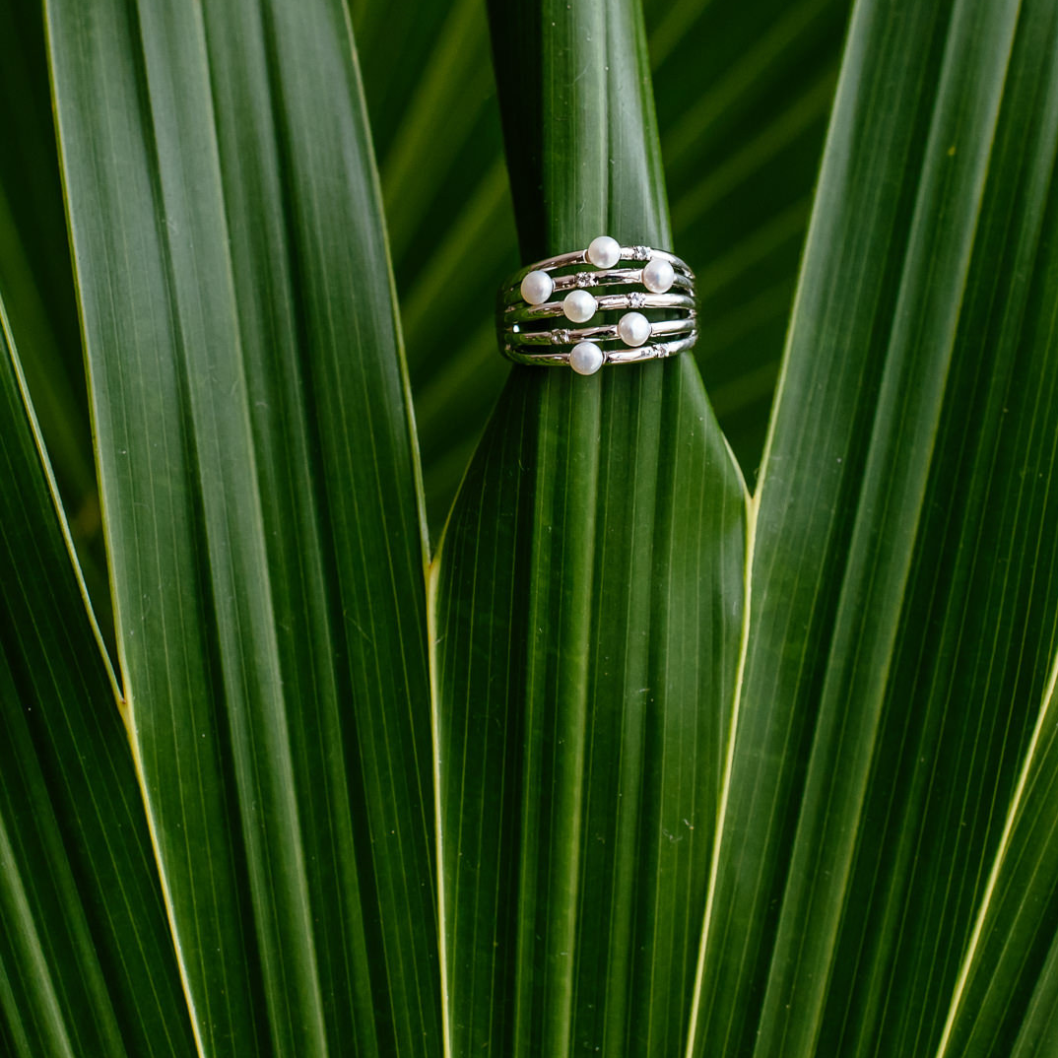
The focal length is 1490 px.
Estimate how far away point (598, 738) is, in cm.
16.5
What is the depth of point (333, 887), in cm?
16.8
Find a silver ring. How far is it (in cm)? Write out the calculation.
Pixel: (600, 309)
Endpoints: (495, 321), (696, 297)
Size in the image = sqrt((696 - 495)^2 + (321 - 297)^2) = 202 px
Actual size ≈ 2.1 cm
Depth = focal length * actual size / size in the image = 1490 * 2.1 / 202 = 15.5 cm
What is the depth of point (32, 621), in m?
0.163
